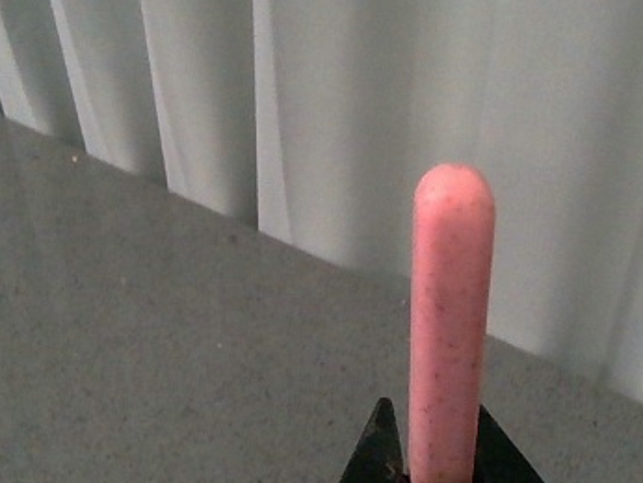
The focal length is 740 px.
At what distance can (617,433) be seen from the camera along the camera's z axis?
1.615 ft

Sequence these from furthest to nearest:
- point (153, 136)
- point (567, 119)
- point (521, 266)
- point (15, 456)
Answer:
point (153, 136) → point (521, 266) → point (15, 456) → point (567, 119)

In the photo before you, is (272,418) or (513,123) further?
(272,418)

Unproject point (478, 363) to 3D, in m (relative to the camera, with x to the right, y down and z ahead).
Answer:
(0.017, 0.013, 0.077)

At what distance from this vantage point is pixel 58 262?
26.21 inches

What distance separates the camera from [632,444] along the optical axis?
0.483 meters

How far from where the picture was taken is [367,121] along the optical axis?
0.581 meters

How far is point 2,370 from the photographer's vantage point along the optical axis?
0.554 m

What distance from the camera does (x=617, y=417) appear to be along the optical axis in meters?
0.503

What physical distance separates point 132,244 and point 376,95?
0.270 m

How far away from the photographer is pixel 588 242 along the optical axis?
1.680 feet

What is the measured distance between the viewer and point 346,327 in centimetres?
58.7

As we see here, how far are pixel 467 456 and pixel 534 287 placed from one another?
480 mm

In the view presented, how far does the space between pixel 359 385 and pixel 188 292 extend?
177 mm

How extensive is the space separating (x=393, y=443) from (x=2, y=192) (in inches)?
30.09

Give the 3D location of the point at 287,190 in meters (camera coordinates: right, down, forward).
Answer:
(-0.030, -0.044, 0.648)

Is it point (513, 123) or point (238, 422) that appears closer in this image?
point (513, 123)

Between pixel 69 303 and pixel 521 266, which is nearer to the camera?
pixel 521 266

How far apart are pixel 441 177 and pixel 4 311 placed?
0.606m

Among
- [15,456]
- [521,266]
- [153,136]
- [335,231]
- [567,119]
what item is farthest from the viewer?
[153,136]

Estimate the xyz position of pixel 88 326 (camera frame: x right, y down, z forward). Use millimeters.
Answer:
(-185, 68, 594)

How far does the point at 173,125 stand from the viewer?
69.0 cm

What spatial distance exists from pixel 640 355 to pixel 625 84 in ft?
0.663
